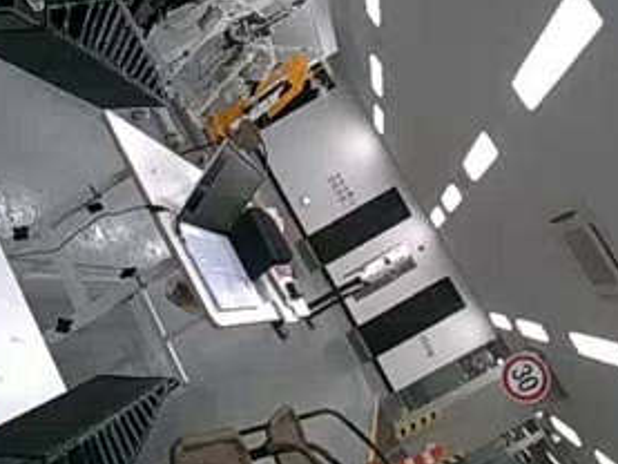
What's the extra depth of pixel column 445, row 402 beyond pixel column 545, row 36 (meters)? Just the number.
4.63

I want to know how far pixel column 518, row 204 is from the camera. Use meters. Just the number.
4.87

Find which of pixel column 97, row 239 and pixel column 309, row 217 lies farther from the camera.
pixel column 309, row 217

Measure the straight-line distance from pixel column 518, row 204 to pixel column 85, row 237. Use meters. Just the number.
4.11

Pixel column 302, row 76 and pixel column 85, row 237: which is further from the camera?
pixel column 302, row 76

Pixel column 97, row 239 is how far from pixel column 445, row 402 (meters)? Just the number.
6.57

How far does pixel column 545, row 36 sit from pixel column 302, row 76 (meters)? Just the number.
3.86

